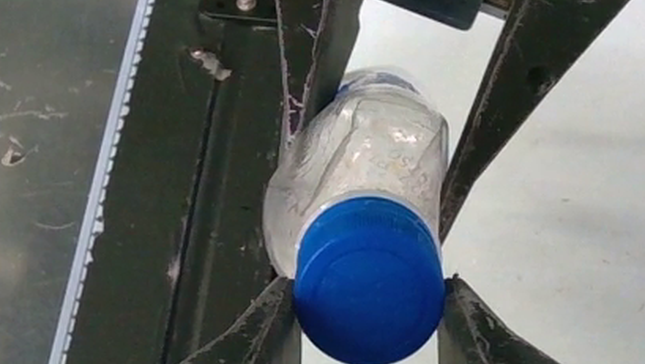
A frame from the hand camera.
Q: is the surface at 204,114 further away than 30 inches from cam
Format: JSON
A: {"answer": false}
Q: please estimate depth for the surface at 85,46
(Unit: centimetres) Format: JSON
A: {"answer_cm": 51.6}
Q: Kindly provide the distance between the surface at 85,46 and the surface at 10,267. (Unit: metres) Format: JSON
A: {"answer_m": 0.170}
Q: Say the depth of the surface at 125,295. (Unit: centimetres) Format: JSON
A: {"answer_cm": 44.1}
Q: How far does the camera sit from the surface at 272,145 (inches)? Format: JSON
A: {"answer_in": 19.1}
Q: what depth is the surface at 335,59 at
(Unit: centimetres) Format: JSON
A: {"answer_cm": 20.7}
